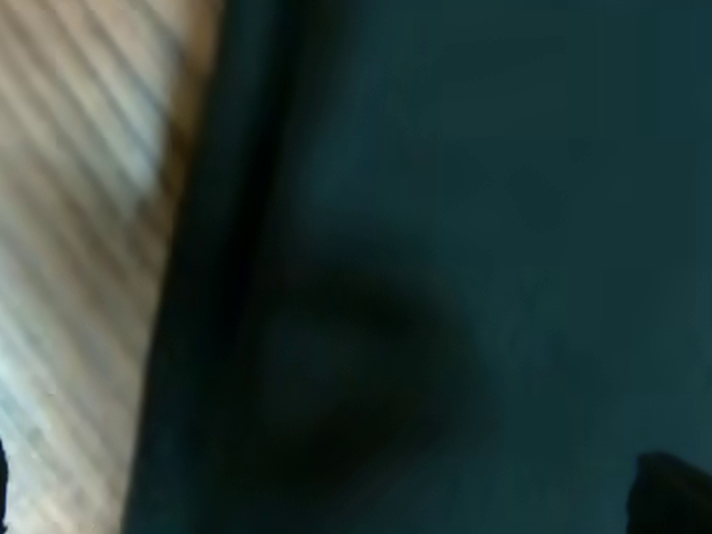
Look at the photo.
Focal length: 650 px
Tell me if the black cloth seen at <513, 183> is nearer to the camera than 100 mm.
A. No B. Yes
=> A.
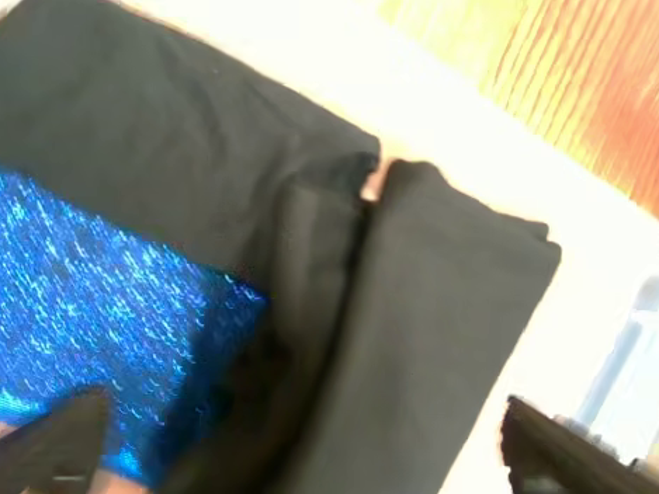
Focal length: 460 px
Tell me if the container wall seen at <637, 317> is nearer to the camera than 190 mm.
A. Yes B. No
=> B.
